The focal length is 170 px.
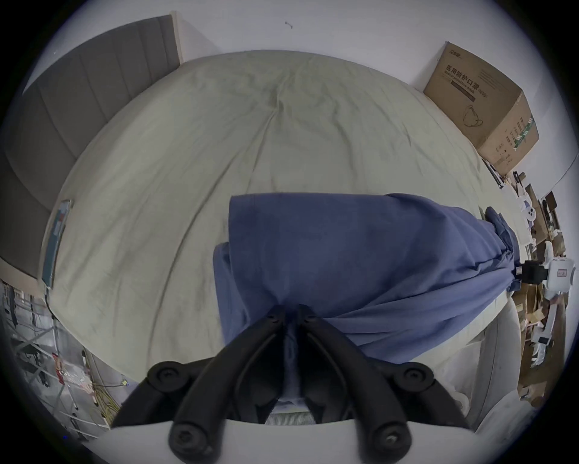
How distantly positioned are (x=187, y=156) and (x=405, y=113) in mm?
502

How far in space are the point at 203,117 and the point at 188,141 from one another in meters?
0.067

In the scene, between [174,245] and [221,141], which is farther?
[221,141]

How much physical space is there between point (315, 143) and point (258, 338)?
0.700 ft

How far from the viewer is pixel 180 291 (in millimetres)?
120

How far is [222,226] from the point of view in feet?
0.468

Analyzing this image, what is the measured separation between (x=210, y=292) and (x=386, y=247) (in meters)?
0.161

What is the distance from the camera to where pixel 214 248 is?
13.6 cm

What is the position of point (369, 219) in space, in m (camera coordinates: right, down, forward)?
(0.075, -0.012, 0.152)

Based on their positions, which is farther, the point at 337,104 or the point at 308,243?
the point at 337,104

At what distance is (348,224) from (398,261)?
0.062m

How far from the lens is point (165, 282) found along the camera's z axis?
0.117m

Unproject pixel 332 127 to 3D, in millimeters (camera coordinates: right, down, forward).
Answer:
(63, -156, 219)

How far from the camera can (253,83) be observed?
276 millimetres

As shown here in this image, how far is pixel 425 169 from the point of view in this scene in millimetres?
214

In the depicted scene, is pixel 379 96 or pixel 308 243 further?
pixel 379 96

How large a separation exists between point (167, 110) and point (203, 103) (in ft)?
0.278

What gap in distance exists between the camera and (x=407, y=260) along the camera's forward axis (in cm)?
14.0

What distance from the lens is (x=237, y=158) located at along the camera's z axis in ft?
0.578

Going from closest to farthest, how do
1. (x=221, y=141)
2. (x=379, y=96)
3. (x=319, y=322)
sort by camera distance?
(x=319, y=322), (x=221, y=141), (x=379, y=96)

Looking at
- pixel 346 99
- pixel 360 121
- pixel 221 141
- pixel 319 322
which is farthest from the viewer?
pixel 346 99

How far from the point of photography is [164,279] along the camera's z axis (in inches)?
4.61

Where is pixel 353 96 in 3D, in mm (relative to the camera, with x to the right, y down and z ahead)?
(143, -308, 291)
